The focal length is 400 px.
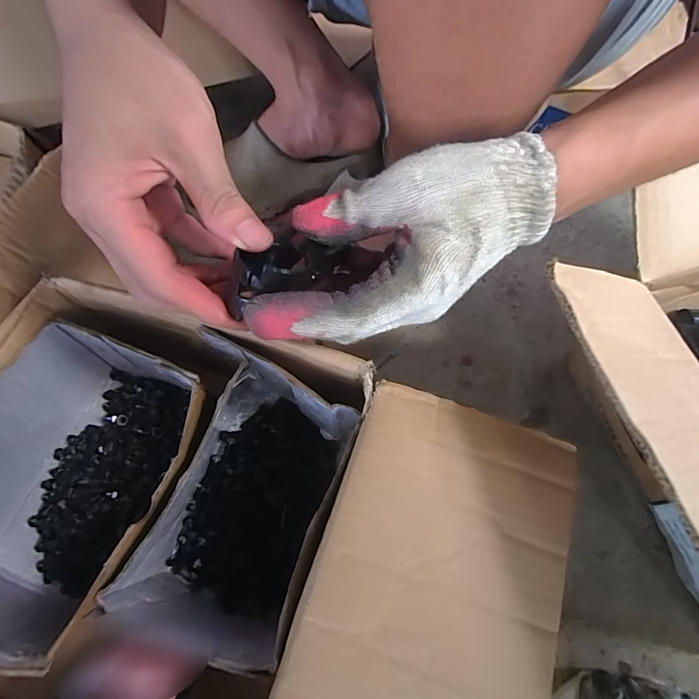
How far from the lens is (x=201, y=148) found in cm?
17.8

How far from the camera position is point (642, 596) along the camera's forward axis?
0.335m

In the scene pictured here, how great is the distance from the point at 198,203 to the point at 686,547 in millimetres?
403

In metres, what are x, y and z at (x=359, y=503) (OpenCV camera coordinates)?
(0.006, 0.092, 0.239)

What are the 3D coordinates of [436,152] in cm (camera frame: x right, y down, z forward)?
(4.4, -9.9, 20.3)

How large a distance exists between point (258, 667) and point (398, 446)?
15.2cm

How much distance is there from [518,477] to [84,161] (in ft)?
0.906

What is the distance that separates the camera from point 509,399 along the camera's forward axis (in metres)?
0.410

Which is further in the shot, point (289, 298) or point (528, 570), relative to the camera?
point (528, 570)

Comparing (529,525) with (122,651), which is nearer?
(529,525)

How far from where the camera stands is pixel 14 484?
34.8 centimetres

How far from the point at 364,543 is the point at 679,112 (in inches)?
10.80

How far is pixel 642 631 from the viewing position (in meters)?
0.325

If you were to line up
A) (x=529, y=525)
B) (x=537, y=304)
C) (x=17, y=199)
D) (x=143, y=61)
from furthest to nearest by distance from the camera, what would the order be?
(x=537, y=304) → (x=17, y=199) → (x=529, y=525) → (x=143, y=61)

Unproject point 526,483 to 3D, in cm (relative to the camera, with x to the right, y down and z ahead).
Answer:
(10.8, 8.2, 24.6)

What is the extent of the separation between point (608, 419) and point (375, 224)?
282 mm

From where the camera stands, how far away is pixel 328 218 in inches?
8.32

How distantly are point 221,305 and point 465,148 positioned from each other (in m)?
0.145

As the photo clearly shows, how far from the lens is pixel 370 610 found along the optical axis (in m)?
0.218

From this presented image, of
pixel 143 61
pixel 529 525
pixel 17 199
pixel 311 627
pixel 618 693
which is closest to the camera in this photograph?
pixel 143 61

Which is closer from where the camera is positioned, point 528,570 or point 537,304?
point 528,570

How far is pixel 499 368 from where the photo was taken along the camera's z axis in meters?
0.426

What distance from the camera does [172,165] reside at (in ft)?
0.595
